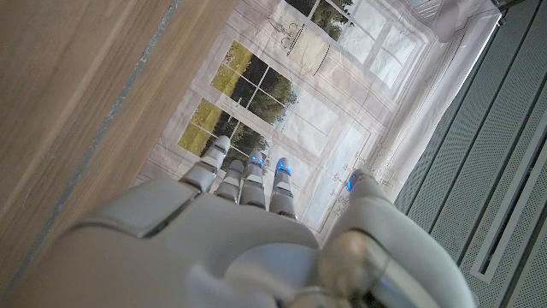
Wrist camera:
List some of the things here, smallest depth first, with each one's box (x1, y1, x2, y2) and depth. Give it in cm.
1. printed window backdrop: [178, 98, 270, 171], 58.4 cm
2. printed window backdrop: [211, 41, 297, 126], 59.5 cm
3. gray perforated metal panel: [460, 92, 547, 307], 91.3 cm
4. gray perforated metal panel: [409, 0, 537, 232], 137.7 cm

